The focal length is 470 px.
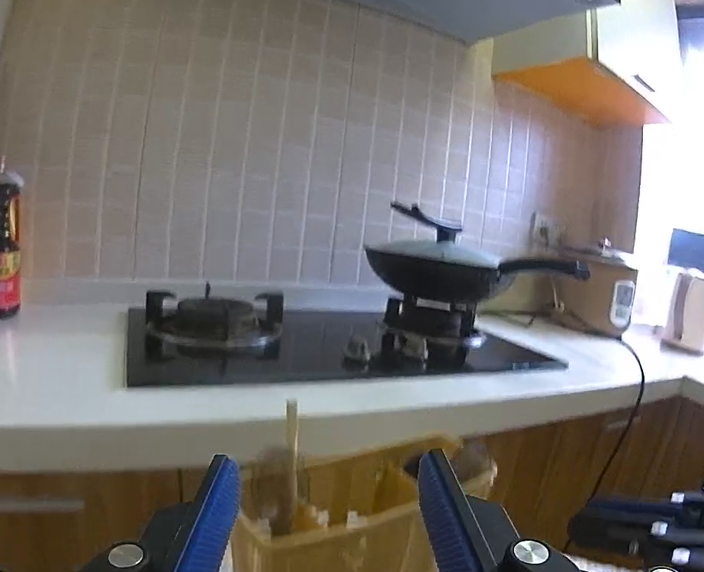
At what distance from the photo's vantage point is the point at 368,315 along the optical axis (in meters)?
1.013

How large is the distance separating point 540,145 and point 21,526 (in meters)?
1.518

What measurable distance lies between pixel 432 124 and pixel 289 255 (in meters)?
0.507

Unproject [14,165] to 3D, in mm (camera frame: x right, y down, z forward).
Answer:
(-670, -269, 747)

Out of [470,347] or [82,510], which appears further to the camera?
[470,347]

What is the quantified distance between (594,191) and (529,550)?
1.688m

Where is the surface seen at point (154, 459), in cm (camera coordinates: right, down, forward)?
(-18.7, 16.0, 39.3)

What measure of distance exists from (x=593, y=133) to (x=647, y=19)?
50.8 cm

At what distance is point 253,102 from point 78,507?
33.64 inches

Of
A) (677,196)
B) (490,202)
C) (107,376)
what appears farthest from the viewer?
(677,196)

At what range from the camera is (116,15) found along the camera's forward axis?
784 mm

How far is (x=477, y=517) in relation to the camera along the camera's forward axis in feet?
0.276

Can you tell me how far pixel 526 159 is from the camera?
1.320 m

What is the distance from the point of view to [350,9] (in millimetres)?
1010

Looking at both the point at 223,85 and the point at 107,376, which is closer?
the point at 107,376

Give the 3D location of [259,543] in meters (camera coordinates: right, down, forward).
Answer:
(-0.048, 0.133, 0.215)

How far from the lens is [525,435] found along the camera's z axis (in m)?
0.646

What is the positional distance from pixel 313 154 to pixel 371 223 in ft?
0.717

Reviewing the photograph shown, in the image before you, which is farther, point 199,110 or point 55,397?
point 199,110

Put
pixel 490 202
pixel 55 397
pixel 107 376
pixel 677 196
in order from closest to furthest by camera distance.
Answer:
1. pixel 55 397
2. pixel 107 376
3. pixel 490 202
4. pixel 677 196

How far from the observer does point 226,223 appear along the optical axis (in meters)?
0.976

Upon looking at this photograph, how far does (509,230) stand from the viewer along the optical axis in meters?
1.331

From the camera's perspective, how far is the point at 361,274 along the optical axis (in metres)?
1.140
